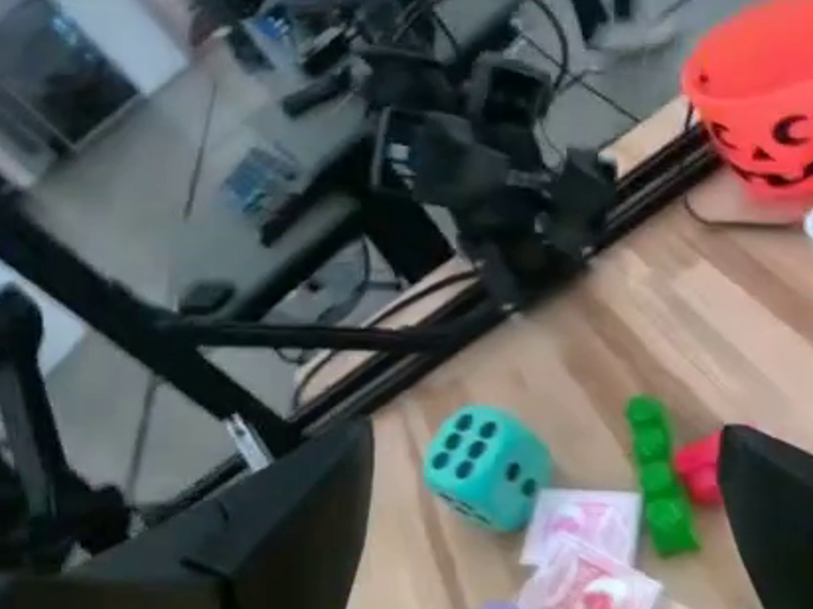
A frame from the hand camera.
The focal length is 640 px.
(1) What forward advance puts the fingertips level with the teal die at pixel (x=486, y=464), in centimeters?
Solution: ~35 centimeters
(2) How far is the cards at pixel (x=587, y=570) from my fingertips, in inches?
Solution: ~15 inches
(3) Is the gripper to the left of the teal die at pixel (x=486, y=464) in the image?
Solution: no
